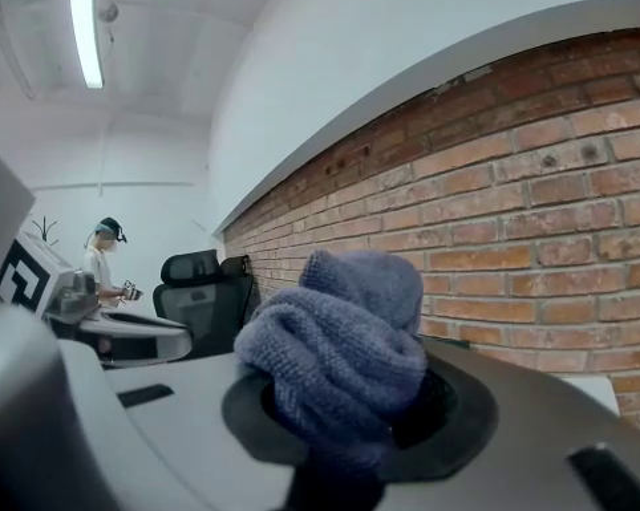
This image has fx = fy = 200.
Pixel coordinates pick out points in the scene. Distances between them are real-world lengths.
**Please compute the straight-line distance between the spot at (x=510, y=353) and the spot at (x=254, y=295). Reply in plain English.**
Roughly 171 centimeters in a straight line.

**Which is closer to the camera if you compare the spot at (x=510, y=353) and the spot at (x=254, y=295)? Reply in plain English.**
Pretty sure it's the spot at (x=510, y=353).

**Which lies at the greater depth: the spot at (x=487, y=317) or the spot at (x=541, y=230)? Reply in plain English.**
Probably the spot at (x=487, y=317).

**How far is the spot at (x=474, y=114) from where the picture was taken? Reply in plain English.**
Looks like 29 centimeters.

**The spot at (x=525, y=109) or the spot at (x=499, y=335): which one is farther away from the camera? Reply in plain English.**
That would be the spot at (x=499, y=335).

